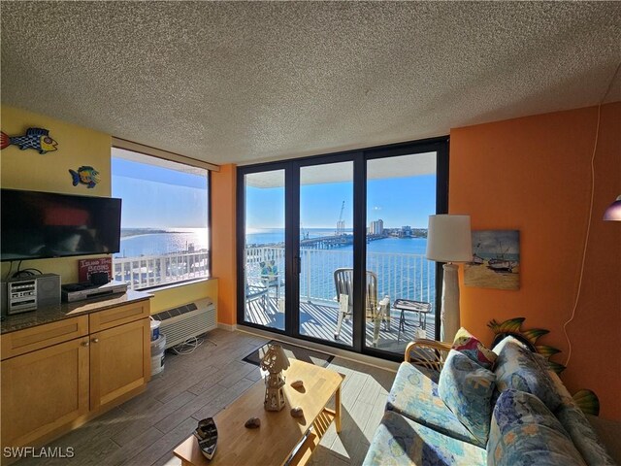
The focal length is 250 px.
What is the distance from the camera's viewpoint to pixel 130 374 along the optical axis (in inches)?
85.0

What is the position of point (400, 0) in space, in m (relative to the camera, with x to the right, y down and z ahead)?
(0.36, -0.93, 1.02)

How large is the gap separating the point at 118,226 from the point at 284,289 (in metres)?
1.96

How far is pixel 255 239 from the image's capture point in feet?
12.2

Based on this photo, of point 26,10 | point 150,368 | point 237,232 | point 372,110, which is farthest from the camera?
point 237,232

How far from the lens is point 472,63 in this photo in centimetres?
141

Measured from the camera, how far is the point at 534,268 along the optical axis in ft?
6.72

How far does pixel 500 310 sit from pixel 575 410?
3.87ft

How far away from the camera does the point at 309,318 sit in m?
3.46

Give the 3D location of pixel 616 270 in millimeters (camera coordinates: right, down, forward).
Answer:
(2180, 266, 1810)

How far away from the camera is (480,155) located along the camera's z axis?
7.30 feet

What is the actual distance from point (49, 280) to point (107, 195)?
0.94m

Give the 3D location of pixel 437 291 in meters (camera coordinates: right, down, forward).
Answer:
(1.29, 0.60, 2.59)

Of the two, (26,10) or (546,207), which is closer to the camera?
(26,10)

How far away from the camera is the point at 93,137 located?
2.42 m

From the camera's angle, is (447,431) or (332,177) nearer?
(447,431)

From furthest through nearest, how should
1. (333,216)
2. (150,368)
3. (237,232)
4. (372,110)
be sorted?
(237,232) > (333,216) > (150,368) > (372,110)

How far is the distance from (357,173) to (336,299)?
1566 millimetres

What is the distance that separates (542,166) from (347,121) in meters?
1.59

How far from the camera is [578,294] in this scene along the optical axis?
1.90 meters

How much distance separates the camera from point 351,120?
2.16 metres

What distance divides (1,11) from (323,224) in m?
2.69

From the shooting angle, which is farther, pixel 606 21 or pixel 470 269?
pixel 470 269
